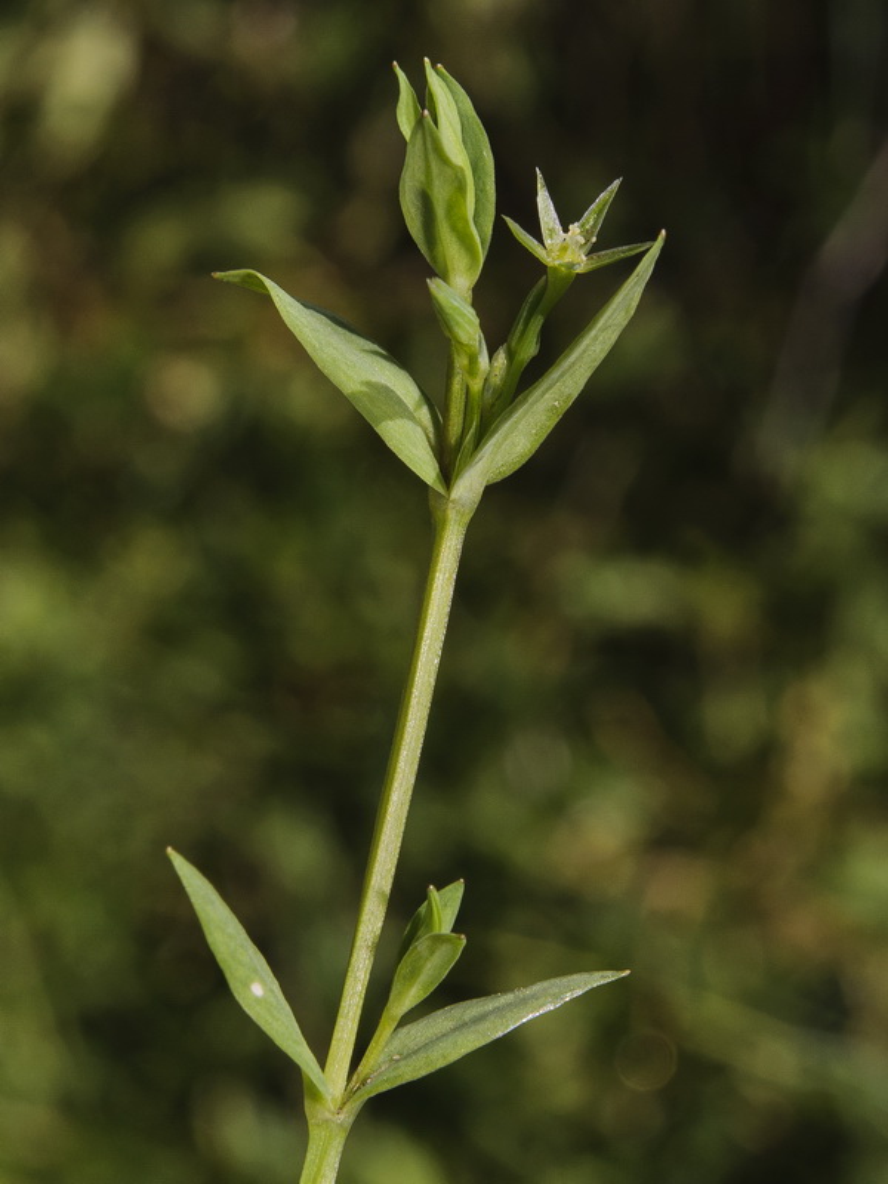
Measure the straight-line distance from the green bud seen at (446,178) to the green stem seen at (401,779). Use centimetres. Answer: About 2.9 centimetres.
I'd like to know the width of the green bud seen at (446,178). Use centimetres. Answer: About 0.4 centimetres.
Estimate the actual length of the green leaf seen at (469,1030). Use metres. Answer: About 0.014 metres.
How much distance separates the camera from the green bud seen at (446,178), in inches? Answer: About 3.7 inches.
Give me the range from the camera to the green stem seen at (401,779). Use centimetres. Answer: About 8.7 centimetres.
